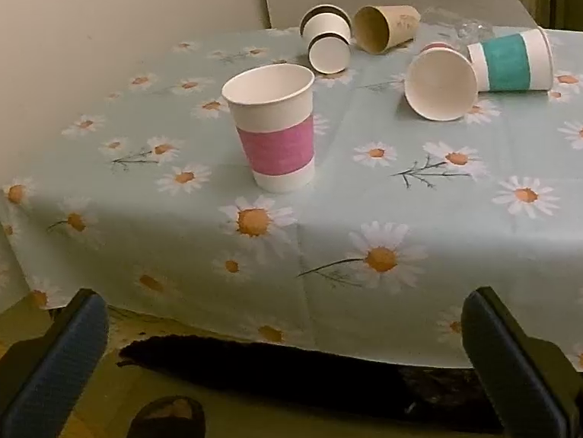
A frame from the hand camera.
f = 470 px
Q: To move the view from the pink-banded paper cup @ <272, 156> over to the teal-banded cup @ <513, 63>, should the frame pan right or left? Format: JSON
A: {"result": "right"}
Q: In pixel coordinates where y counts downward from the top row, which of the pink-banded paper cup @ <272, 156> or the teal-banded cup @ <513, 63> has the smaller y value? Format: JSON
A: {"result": "the teal-banded cup"}
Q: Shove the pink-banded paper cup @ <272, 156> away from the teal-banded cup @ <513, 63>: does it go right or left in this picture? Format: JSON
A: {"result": "left"}
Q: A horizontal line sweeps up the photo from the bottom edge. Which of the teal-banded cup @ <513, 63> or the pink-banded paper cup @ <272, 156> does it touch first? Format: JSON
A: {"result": "the pink-banded paper cup"}
